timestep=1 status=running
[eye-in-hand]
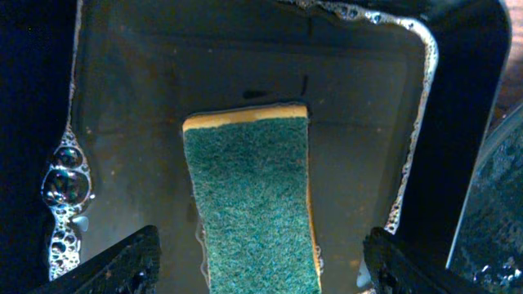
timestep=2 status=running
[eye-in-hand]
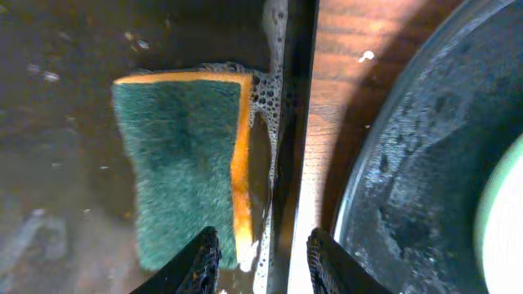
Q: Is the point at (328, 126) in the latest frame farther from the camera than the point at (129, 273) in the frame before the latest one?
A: yes
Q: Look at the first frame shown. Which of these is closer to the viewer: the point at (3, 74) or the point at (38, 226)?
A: point at (3, 74)
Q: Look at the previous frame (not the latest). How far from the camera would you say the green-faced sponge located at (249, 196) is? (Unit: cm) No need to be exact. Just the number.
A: 12
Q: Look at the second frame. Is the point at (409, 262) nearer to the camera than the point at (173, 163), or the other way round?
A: point at (173, 163)
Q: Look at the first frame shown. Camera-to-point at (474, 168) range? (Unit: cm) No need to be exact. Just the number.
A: 11
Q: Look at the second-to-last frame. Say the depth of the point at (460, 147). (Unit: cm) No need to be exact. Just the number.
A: 11
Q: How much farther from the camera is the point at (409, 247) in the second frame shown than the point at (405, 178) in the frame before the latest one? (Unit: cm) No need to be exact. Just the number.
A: 3
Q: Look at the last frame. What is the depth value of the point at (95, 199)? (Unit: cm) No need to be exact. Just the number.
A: 14
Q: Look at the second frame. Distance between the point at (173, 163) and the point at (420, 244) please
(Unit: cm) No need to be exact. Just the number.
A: 16
